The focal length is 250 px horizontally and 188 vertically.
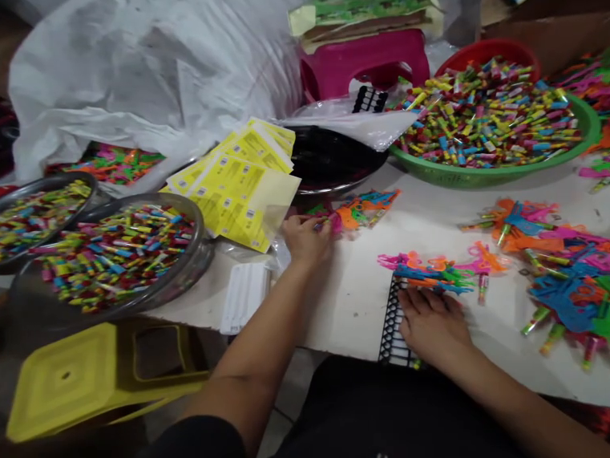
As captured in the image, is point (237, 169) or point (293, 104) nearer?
point (237, 169)

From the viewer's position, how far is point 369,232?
48.6 centimetres

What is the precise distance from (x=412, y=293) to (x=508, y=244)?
0.20 metres

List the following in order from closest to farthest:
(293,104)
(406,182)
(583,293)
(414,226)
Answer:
(583,293), (414,226), (406,182), (293,104)

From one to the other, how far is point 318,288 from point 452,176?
0.35 meters

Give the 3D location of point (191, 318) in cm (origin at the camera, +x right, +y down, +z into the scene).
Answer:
(-19.4, 20.6, 48.8)

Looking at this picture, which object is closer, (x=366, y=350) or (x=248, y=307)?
(x=366, y=350)

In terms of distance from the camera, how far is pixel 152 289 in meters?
0.42

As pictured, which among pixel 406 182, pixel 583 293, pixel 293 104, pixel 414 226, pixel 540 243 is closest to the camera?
pixel 583 293

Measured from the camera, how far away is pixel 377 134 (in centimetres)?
37.9

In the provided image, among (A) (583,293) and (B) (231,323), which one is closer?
(A) (583,293)

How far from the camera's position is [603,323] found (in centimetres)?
27.0

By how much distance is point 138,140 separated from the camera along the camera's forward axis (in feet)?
2.52

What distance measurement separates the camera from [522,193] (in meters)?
0.44

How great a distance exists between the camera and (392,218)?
0.48 metres

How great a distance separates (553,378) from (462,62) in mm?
799

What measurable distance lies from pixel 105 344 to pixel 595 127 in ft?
4.23

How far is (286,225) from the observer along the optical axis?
1.454ft

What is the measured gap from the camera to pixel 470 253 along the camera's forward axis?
1.333 feet

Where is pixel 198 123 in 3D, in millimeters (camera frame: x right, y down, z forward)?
(-255, -343, 658)

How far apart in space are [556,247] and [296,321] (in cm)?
40.9

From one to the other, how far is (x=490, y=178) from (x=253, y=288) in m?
0.47

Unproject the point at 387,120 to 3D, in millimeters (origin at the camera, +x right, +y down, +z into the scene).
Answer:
(129, -223, 372)
